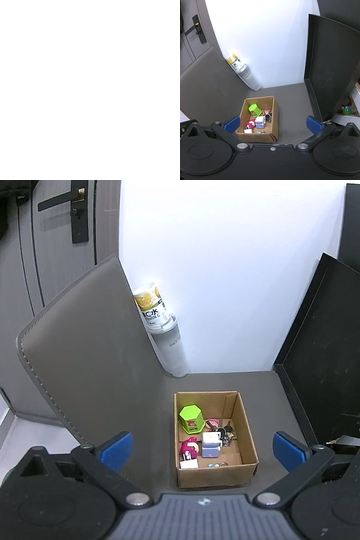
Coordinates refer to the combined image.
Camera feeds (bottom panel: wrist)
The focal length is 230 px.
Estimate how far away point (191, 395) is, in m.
0.537
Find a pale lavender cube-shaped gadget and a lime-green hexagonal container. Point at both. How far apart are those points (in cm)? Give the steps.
Pale lavender cube-shaped gadget: at (211, 446), depth ~ 48.7 cm
Lime-green hexagonal container: at (190, 418), depth ~ 52.1 cm
Difference across the image ~ 7.5 cm
Depth difference = 52.1 - 48.7 = 3.4 cm
Total distance = sqrt(difference across the image**2 + depth difference**2) = sqrt(7.5**2 + 3.4**2) = 8.2 cm
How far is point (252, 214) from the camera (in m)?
0.424
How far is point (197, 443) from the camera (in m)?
0.521
